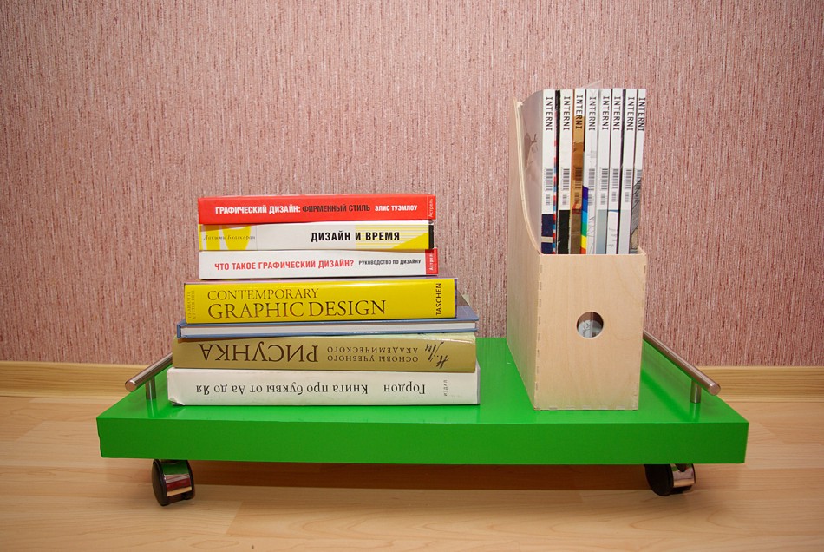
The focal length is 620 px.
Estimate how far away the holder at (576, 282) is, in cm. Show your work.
Edge pixels: (512, 102), (636, 408)
Actual span ≈ 36.1 cm
Span in pixels = √((636 - 512)² + (408 - 102)²) = 330 px
Distance from the camera = focal length · actual span / span in pixels = 620 · 36.1 / 330 = 67.8 cm
